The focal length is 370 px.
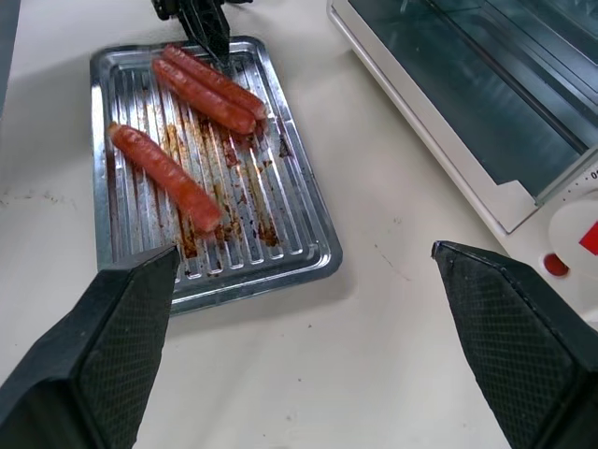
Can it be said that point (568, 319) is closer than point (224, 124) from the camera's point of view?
Yes

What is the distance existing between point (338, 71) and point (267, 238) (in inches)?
7.60

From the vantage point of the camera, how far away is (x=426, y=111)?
0.27 m

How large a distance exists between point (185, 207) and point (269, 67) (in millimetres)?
157

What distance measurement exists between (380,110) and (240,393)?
24.9 cm

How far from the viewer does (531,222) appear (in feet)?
0.68

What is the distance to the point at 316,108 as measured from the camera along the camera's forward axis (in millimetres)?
313

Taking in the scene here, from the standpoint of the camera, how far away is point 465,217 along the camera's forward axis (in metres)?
0.27

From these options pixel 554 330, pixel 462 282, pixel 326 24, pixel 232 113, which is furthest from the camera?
pixel 326 24

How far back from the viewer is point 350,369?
20.9 cm

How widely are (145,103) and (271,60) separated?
0.12 meters

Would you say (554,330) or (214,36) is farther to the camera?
(214,36)

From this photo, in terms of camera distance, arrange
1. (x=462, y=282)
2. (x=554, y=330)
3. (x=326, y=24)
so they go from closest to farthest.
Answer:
(x=554, y=330) < (x=462, y=282) < (x=326, y=24)

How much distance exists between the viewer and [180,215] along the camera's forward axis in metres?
0.24

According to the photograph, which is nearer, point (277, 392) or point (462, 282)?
point (462, 282)

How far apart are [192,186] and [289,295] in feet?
0.30

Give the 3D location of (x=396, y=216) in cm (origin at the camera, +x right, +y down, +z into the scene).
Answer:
(7.4, -0.5, 26.8)

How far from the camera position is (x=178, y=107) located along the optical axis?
28.6 cm

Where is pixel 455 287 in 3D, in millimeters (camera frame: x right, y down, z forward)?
(40, 16, 92)

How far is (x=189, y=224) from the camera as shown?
233 millimetres

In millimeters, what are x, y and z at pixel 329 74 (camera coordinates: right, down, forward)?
(32, -137, 337)

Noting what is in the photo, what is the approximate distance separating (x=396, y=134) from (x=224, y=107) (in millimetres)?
143

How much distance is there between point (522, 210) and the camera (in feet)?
0.69
